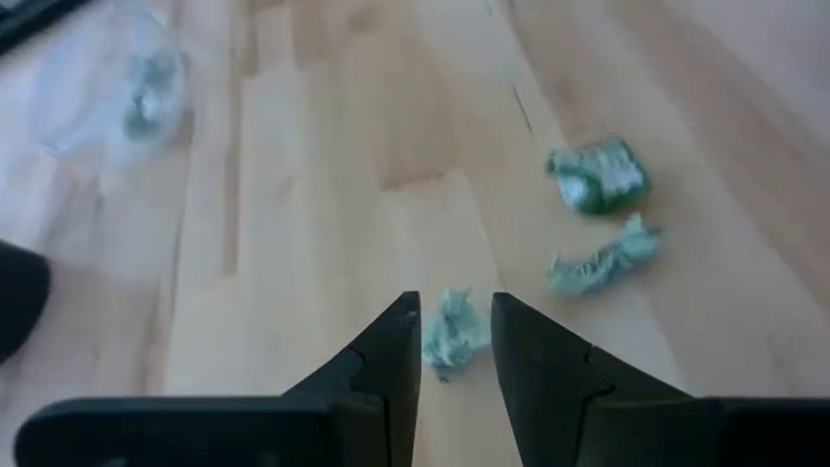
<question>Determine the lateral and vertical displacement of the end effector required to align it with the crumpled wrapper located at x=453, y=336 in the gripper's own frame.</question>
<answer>Right: 0.2 cm; down: 2.7 cm</answer>
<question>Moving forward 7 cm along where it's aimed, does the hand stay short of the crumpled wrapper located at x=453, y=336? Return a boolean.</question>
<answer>False</answer>
